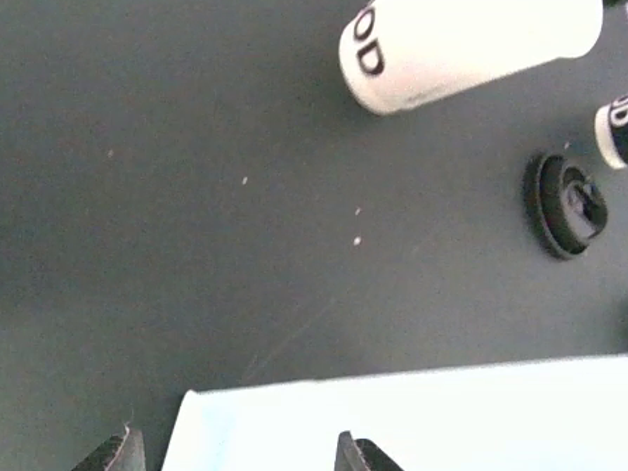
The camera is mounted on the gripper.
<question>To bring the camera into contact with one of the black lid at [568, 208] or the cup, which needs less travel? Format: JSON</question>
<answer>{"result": "the cup"}</answer>
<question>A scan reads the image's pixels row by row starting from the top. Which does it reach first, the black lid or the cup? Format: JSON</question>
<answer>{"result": "the cup"}</answer>
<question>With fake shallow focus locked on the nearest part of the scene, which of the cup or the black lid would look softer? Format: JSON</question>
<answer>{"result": "the black lid"}</answer>
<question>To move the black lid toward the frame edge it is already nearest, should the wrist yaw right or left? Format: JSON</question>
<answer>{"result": "left"}</answer>
